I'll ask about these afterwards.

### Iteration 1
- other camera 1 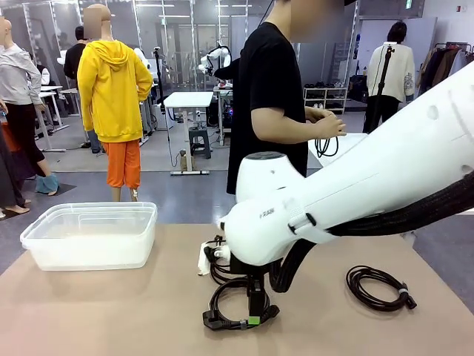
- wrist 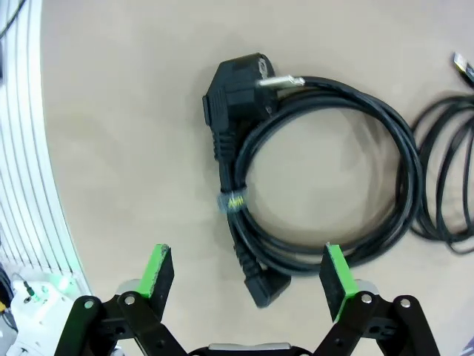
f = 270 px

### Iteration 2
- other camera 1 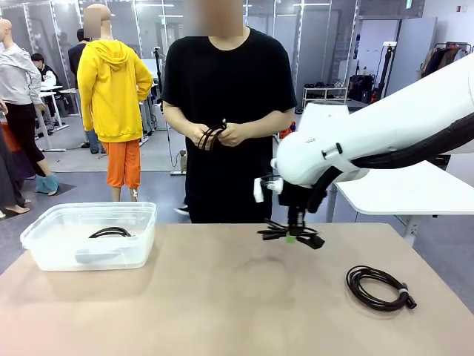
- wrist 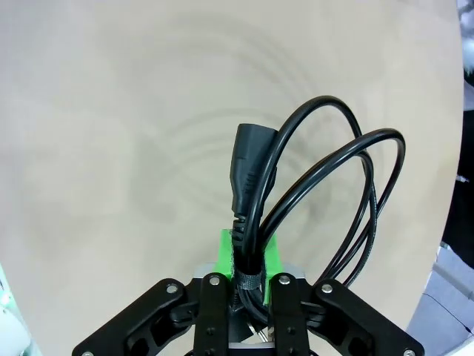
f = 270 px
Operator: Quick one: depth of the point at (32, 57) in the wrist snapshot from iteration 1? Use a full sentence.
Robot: As far as I can tell, the point at (32, 57) in the wrist snapshot from iteration 1 is 0.280 meters from the camera.
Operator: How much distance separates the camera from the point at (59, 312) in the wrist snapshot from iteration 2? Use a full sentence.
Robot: The point at (59, 312) in the wrist snapshot from iteration 2 lies at roughly 0.255 meters from the camera.
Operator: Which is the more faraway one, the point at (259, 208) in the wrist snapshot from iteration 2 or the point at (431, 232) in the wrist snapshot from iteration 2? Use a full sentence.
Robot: Between the point at (259, 208) in the wrist snapshot from iteration 2 and the point at (431, 232) in the wrist snapshot from iteration 2, the greater distance from the camera belongs to the point at (431, 232) in the wrist snapshot from iteration 2.
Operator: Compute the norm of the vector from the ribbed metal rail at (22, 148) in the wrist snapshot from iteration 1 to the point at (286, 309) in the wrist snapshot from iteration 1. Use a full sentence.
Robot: The estimated distance from the point at (286, 309) in the wrist snapshot from iteration 1 to the ribbed metal rail at (22, 148) in the wrist snapshot from iteration 1 is 0.451 meters.
